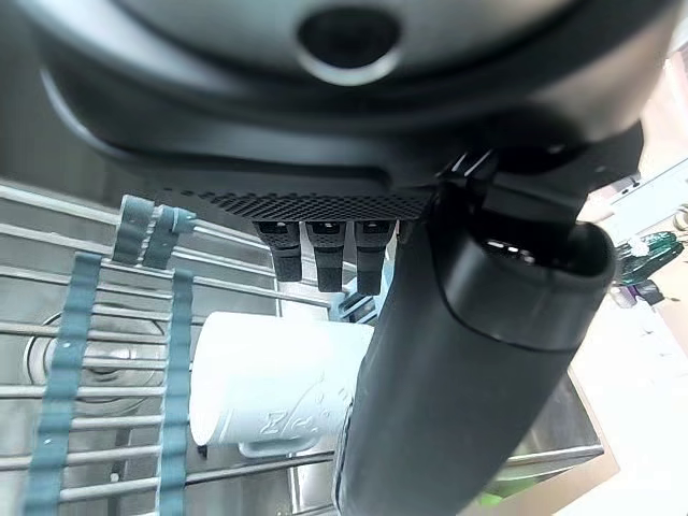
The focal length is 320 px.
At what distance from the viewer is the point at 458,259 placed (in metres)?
0.06

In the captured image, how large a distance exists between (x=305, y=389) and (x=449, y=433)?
0.383ft

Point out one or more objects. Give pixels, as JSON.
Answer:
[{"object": "cup", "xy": [270, 393]}]

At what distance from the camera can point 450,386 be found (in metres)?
0.06

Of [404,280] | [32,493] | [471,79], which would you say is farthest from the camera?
[32,493]

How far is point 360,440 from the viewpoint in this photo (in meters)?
0.09

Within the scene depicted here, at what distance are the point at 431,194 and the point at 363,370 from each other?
51 millimetres

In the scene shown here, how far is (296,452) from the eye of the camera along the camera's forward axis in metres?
0.20

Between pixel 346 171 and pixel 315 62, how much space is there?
18 millimetres

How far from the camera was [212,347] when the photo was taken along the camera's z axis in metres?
0.17

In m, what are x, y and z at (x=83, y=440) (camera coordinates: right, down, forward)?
(-0.146, 0.088, 0.170)

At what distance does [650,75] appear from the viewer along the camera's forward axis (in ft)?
0.14

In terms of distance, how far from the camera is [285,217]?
9.4 cm

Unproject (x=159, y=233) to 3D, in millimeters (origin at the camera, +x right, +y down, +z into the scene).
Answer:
(-124, -24, 202)

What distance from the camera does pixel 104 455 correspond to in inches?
6.77

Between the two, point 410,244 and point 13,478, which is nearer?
point 410,244

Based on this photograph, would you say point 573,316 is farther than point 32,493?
No

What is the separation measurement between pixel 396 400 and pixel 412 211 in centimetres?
4.6
